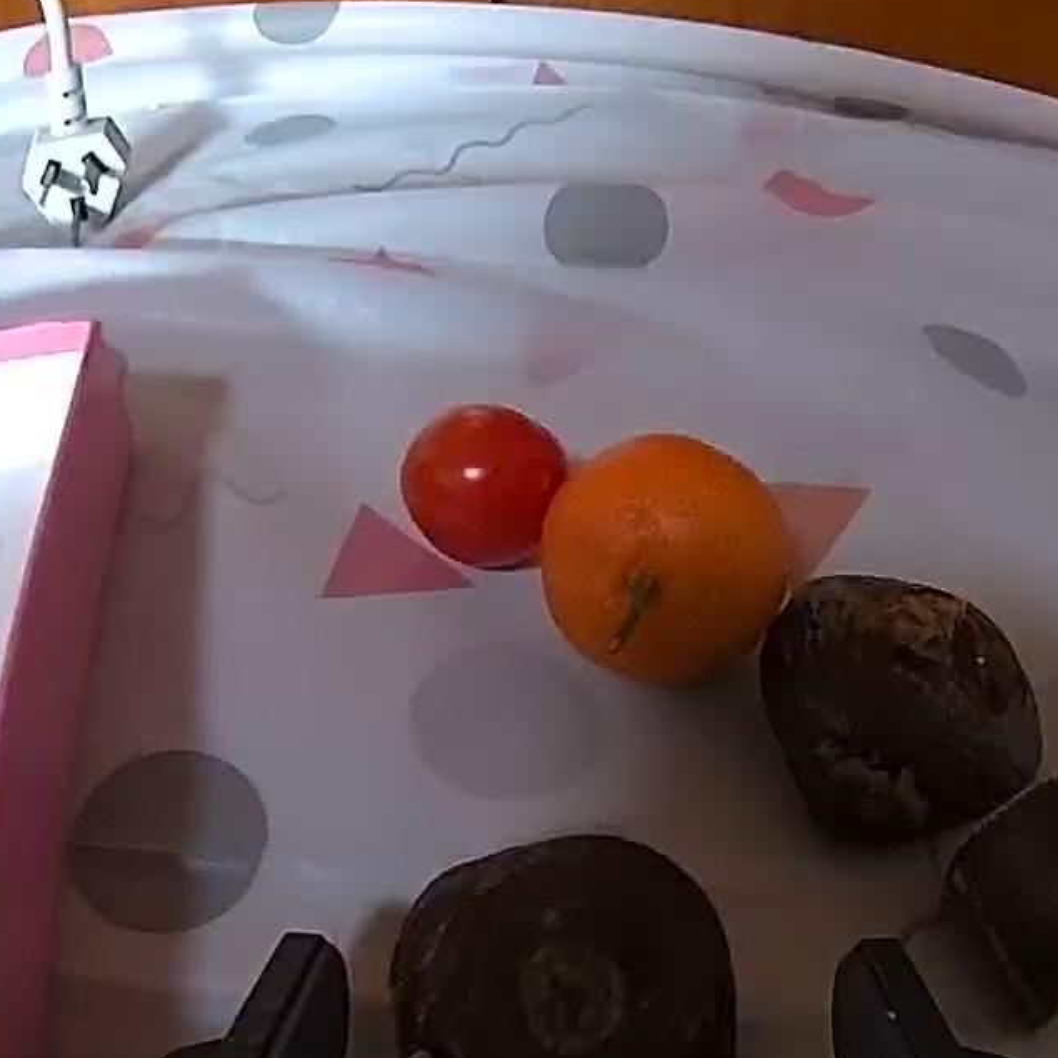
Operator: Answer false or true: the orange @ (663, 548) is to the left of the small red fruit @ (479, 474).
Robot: False
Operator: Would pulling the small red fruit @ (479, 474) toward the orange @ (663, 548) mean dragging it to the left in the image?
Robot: No
